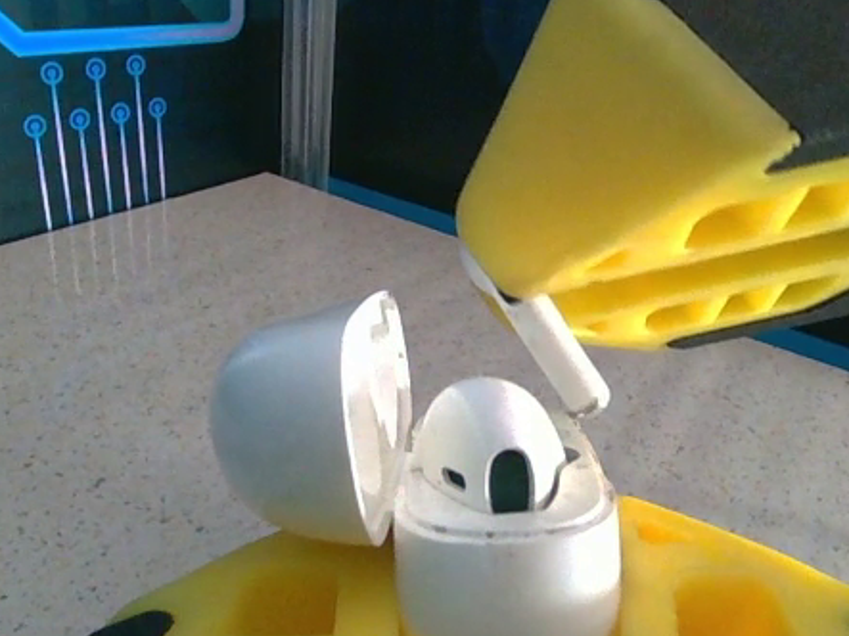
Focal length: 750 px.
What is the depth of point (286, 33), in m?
0.760
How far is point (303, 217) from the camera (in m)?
0.696
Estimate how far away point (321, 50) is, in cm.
76.8
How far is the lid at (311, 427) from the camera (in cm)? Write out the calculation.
Physical span ≈ 1.9 cm
Endpoints: (311, 315), (311, 537)
Apparent span = 537 - 315 = 222 px
Distance from the camera = focal length · physical span / apparent span = 750 · 1.9 / 222 = 6.4 cm
